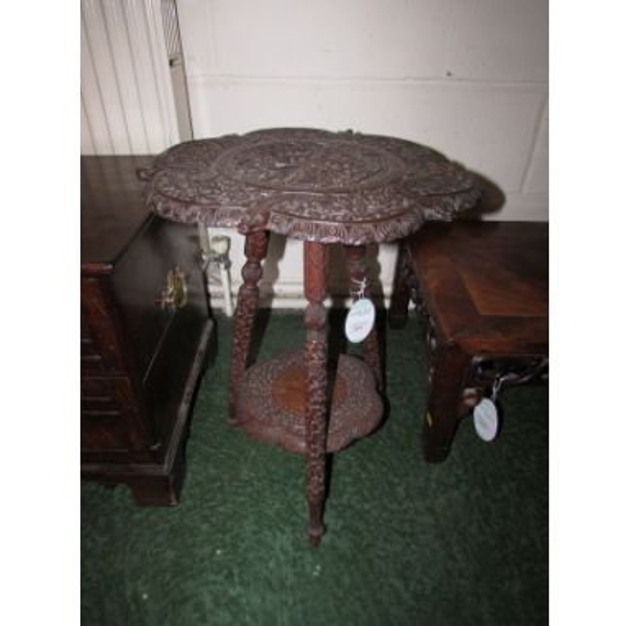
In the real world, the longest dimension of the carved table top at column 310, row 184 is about 52 centimetres.
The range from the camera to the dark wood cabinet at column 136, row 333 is 94 centimetres.
